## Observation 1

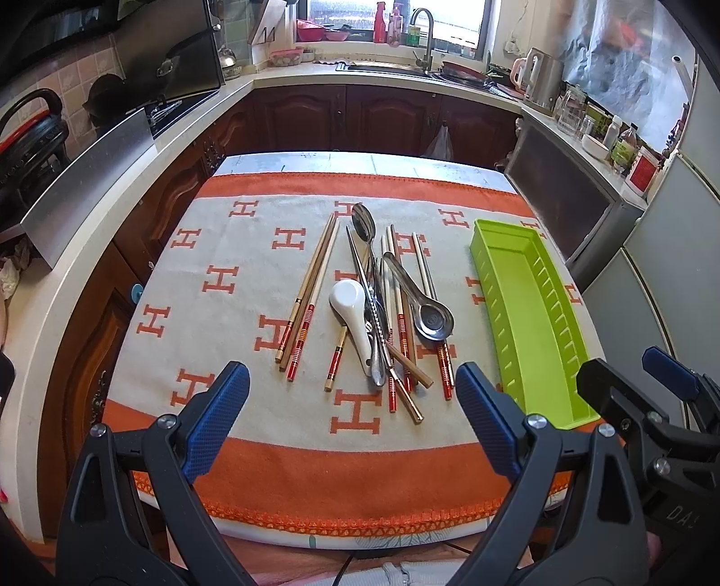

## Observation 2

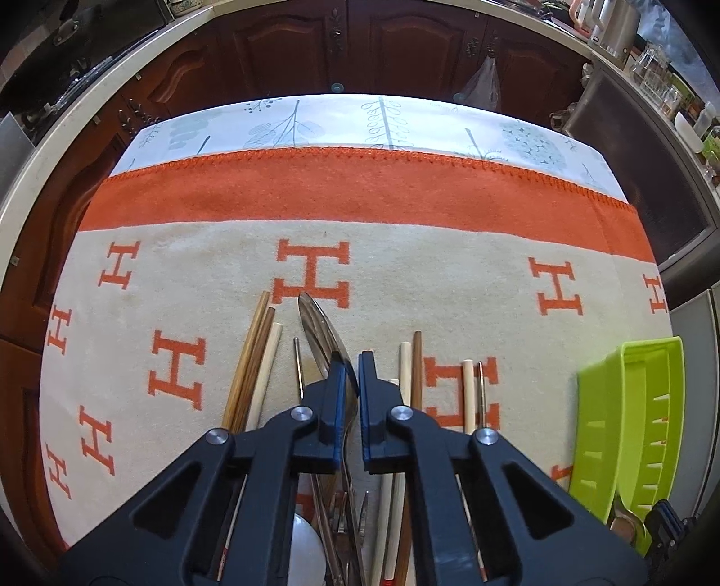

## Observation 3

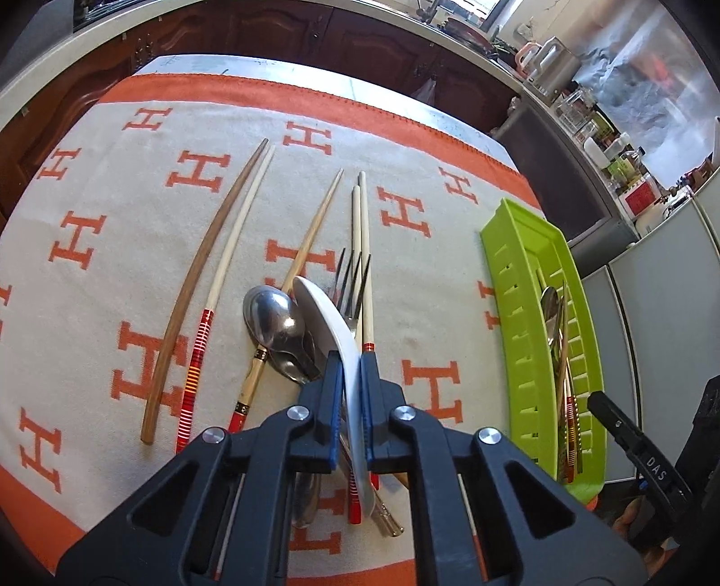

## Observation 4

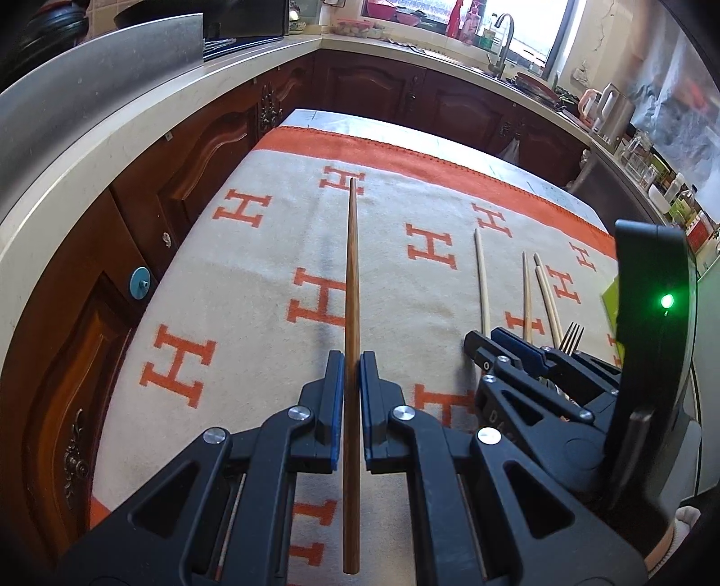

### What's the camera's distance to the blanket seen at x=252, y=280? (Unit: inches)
7.5 in

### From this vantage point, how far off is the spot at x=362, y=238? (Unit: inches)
9.1 in

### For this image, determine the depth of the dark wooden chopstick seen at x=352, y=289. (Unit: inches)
6.0 in

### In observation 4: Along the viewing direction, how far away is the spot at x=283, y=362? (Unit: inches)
6.3 in

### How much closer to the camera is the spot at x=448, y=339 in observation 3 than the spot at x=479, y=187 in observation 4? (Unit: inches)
5.4 in

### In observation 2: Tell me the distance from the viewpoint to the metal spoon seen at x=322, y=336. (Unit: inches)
5.1 in

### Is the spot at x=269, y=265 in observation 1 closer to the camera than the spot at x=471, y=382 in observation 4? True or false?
false

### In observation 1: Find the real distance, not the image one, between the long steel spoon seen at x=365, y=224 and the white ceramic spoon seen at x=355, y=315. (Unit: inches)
5.7 in

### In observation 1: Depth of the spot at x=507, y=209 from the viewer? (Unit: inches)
18.5 in

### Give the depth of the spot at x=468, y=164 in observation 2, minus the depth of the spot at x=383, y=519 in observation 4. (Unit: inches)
3.2 in

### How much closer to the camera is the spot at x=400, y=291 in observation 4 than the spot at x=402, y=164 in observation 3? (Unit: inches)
2.4 in

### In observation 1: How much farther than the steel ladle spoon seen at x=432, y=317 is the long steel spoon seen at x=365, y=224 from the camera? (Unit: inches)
3.1 in

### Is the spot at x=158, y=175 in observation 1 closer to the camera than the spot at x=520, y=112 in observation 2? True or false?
true

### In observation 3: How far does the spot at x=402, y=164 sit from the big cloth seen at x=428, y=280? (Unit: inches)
5.3 in

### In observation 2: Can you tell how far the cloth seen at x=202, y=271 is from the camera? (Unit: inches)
6.1 in

